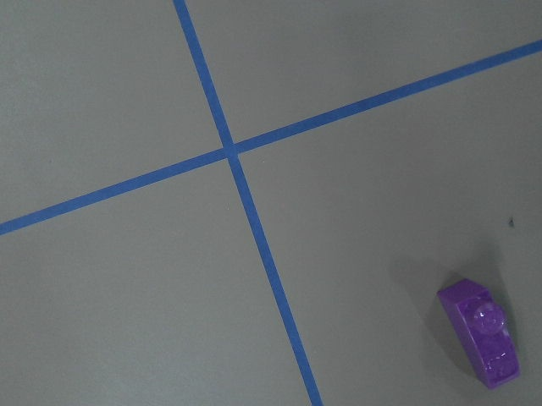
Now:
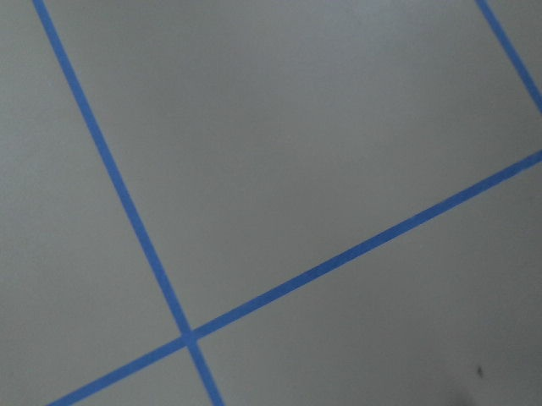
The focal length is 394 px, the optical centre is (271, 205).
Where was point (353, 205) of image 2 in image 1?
[417, 39]
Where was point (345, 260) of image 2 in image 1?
[399, 95]
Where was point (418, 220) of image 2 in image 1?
[481, 64]
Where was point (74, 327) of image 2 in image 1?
[115, 124]
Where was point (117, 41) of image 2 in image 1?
out of view
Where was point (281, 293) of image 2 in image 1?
[328, 119]
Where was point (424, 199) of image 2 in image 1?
[492, 42]
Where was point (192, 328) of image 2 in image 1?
[234, 142]
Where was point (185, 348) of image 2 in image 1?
[226, 160]
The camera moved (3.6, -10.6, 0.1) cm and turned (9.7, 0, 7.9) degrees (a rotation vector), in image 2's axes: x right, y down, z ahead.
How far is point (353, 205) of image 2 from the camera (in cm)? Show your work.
In image 1: (417, 39)
Lens distortion: small
Without the rotation = (417, 39) rotated by (-9.7, 0, -7.9) degrees = (390, 96)
Parallax in y = 96 - 205 = -109 px
Pixels from centre = 96 - 205 = -109 px
Depth = (focal length * move down - pixels from centre * move ahead) / parallax = (394 * (-10.6) - (-109) * 0.1) / (-109) = (-4176.4 - (-10.9)) / (-109) = -4165.5 / (-109) = 38.2 cm
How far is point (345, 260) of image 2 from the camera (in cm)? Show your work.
In image 1: (399, 95)
Lens distortion: small
Without the rotation = (399, 95) rotated by (-9.7, 0, -7.9) degrees = (383, 148)
Parallax in y = 148 - 260 = -112 px
Pixels from centre = 148 - 205 = -57 px
Depth = (focal length * move down - pixels from centre * move ahead) / parallax = (394 * (-10.6) - (-57) * 0.1) / (-112) = (-4176.4 - (-5.7)) / (-112) = -4170.7 / (-112) = 37.2 cm
